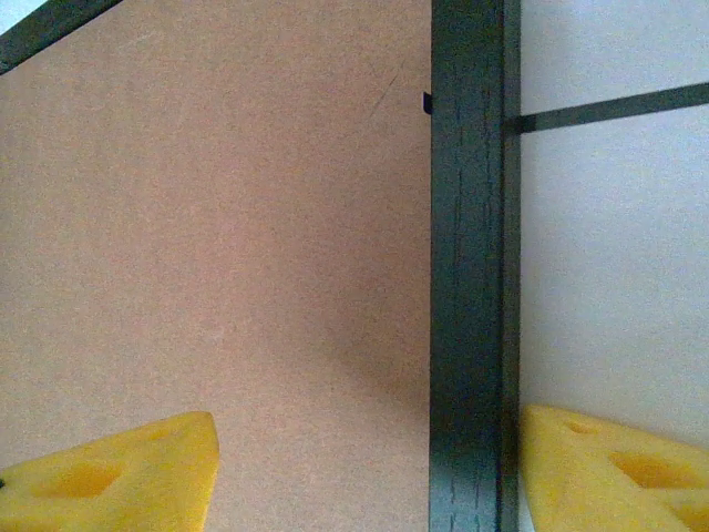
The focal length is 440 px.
Question: From the camera's point of view, which is nearer: the spot at [357, 102] or the spot at [103, 398]? Return JSON.
Answer: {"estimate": "spot at [357, 102]"}

Question: I'm trying to tell which is farther from the camera, the spot at [557, 499] or the spot at [338, 239]. Return JSON.
Answer: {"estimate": "spot at [338, 239]"}

Question: I want to know how far the spot at [175, 135] is from the camera. Use inches. Return JSON.
Answer: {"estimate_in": 6.4}

Question: I want to know how far the spot at [645, 302] is from the camera. Use inches. Return JSON.
Answer: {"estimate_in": 3.2}

Question: How much distance separates the camera from the spot at [625, 244] (inches)? Return JSON.
Answer: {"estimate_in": 3.3}

Question: Taking depth into account, what's the distance between the spot at [175, 135] and the spot at [357, 102] (inches)? Return JSON.
Answer: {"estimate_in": 3.2}

